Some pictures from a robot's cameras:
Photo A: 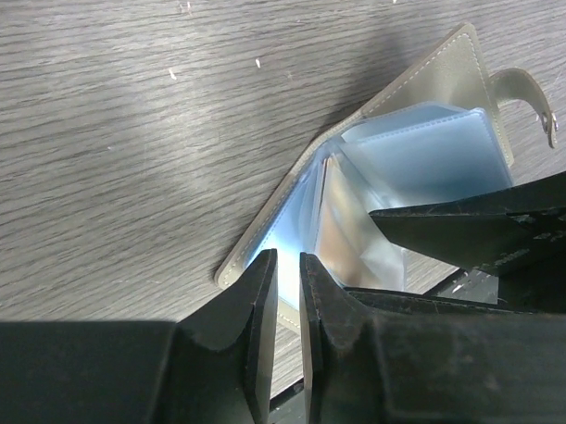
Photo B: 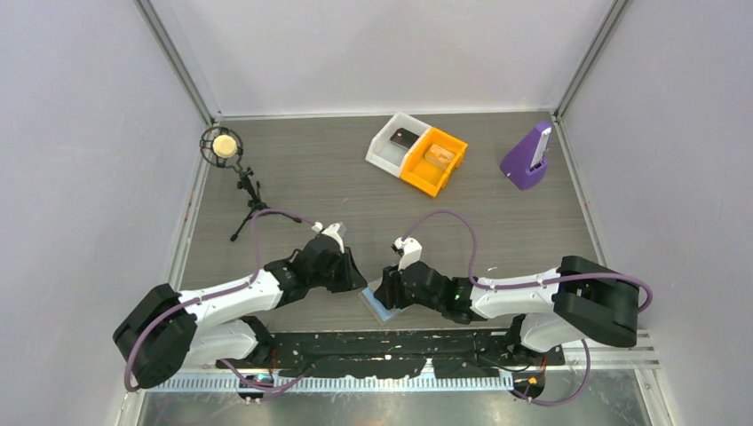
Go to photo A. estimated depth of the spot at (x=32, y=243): 0.130 metres
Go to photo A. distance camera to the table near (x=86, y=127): 0.129 metres
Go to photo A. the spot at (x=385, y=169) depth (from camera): 0.179 metres
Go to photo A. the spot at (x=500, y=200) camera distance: 0.160 metres
